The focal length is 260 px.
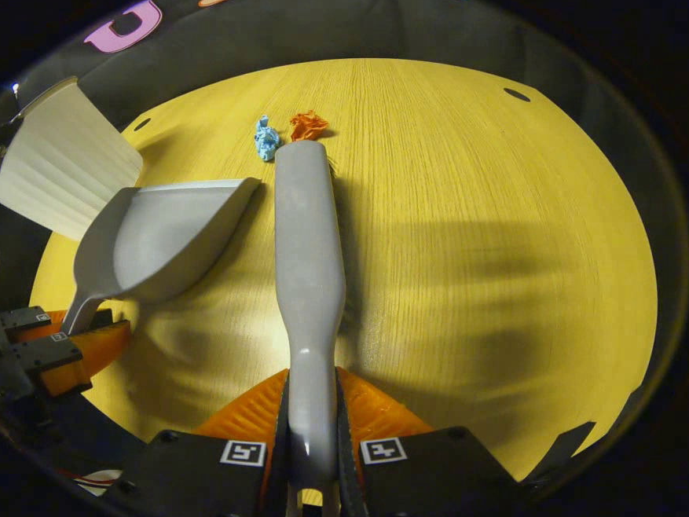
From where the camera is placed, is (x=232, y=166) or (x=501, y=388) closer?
(x=501, y=388)

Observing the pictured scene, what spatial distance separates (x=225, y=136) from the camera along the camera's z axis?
0.251m

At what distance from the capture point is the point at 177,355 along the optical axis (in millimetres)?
156

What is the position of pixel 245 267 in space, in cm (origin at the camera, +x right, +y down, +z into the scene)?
(-7.1, 0.6, 17.8)

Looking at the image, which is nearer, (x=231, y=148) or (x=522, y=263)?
(x=522, y=263)

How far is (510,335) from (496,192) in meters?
0.124

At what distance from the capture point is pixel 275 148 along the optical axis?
219 millimetres

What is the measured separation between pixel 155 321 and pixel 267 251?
12.2cm

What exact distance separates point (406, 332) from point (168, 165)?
1.081ft

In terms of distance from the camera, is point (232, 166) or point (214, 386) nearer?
point (214, 386)

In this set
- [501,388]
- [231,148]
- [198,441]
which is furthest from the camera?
[231,148]

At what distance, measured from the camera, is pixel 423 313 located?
150 mm

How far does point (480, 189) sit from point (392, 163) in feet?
0.248

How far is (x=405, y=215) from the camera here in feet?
0.586

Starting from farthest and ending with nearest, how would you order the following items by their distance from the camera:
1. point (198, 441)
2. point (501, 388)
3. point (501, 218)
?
point (501, 218)
point (501, 388)
point (198, 441)

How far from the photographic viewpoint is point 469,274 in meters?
0.157

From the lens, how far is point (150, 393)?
0.471ft

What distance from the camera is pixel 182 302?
0.173 metres

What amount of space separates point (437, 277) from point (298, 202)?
0.098 meters

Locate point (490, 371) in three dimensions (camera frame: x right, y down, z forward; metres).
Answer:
(0.096, 0.074, 0.129)

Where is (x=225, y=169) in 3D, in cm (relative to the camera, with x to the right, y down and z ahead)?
(-11.2, -10.5, 22.5)

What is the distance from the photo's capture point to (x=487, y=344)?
0.137m

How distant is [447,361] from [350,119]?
256 mm
